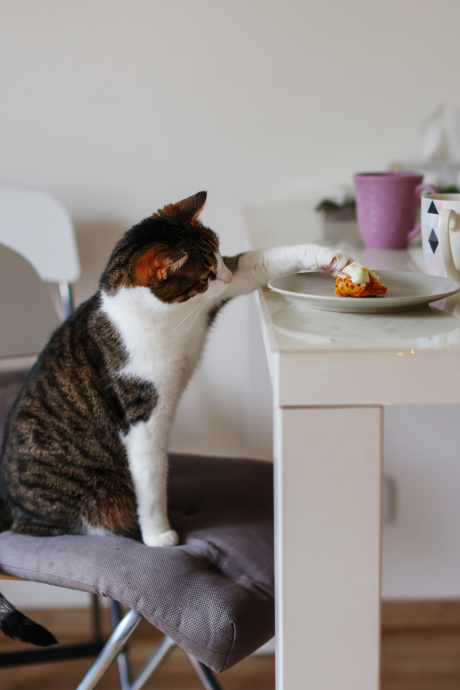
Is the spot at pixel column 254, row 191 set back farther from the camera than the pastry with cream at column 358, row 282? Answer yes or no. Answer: Yes
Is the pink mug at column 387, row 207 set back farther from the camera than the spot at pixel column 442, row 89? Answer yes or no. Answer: No
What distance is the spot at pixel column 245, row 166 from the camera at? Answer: I'd say 164.5 centimetres.
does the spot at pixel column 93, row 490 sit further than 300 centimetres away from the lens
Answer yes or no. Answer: No
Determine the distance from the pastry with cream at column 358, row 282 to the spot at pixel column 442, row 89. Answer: 86.4 centimetres
